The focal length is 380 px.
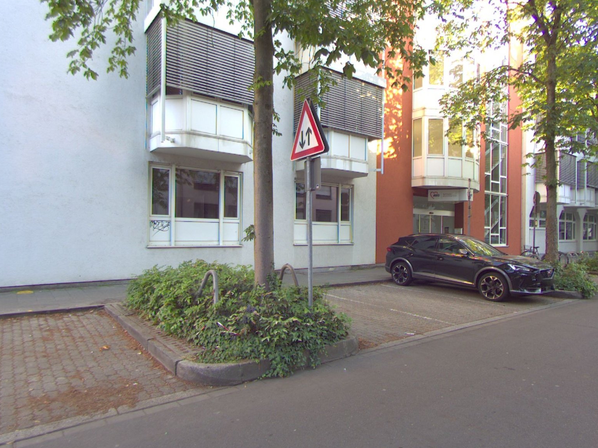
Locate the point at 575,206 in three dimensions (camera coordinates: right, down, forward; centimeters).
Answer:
(2065, -125, 2893)

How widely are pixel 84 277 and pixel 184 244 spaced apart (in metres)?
2.49

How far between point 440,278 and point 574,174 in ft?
72.3

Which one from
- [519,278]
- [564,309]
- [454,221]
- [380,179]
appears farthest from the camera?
[454,221]

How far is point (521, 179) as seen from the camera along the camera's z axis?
76.6ft

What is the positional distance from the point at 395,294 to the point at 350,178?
5908mm

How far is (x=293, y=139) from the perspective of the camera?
5.28 meters

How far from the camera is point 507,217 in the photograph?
22.6 m

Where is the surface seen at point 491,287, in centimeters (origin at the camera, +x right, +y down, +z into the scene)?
(464, 148, 929)

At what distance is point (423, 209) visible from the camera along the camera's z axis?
59.8 feet

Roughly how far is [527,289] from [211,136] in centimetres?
837

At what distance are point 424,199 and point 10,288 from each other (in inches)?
740

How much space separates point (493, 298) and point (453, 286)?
155 centimetres

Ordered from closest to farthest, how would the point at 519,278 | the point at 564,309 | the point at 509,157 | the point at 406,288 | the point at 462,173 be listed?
the point at 564,309 → the point at 519,278 → the point at 406,288 → the point at 462,173 → the point at 509,157

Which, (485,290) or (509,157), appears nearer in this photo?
(485,290)

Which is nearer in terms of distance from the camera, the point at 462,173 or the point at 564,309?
the point at 564,309

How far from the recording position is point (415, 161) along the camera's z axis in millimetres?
16601

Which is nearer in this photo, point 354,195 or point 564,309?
point 564,309

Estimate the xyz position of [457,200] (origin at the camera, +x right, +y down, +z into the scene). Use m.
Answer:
(8.06, -1.15, 19.61)

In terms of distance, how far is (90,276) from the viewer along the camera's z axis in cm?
886

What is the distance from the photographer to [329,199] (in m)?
16.4

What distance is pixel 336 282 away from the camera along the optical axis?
1054 cm

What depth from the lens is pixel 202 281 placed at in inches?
204
